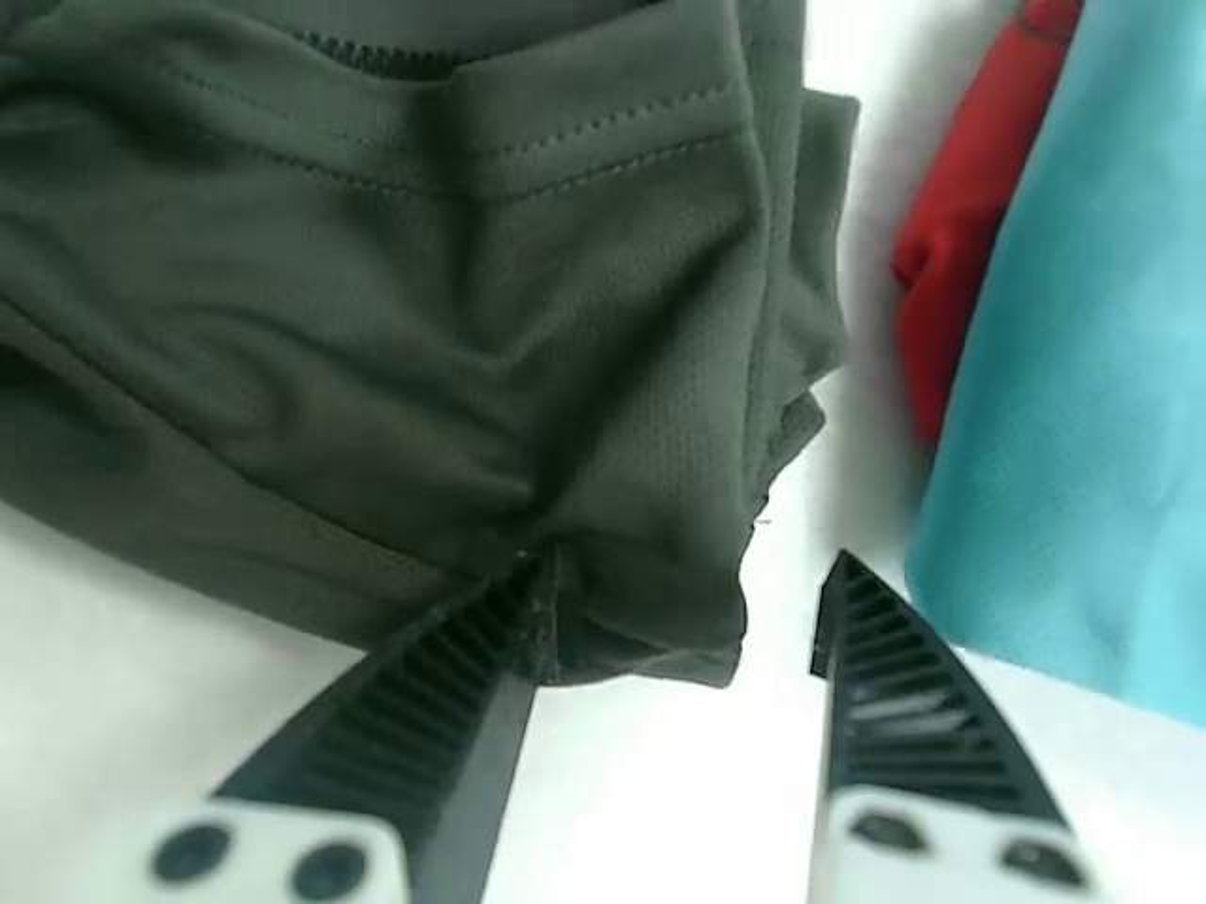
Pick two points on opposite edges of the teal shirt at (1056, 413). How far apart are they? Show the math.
True size ~ 9.4 cm
Edge pixels: (1056, 91), (1056, 675)
Size in the image = 675 - 91 = 584 px
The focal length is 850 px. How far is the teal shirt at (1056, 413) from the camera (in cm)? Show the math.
Distance = focal length * true size / size in the image = 850 * 9.4 / 584 = 13.7 cm
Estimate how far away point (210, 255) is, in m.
0.13
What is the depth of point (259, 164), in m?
0.13
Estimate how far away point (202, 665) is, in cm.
13.0
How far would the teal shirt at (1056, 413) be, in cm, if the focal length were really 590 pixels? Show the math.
Distance = focal length * true size / size in the image = 590 * 9.4 / 584 = 9.5 cm
